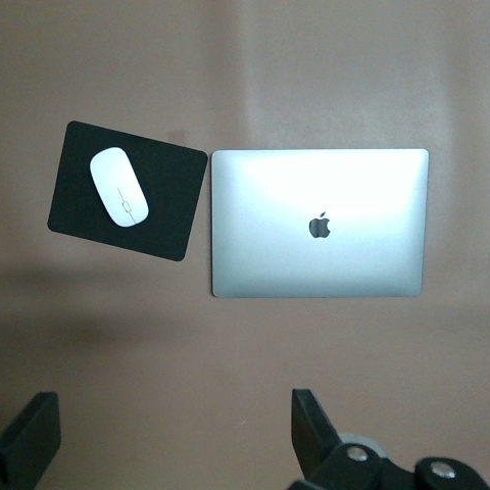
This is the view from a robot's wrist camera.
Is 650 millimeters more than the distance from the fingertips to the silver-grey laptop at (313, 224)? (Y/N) Y
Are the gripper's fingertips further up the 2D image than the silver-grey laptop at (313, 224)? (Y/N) N
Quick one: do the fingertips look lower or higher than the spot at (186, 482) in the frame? higher
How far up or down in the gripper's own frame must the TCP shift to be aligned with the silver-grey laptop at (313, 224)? up: 63 millimeters
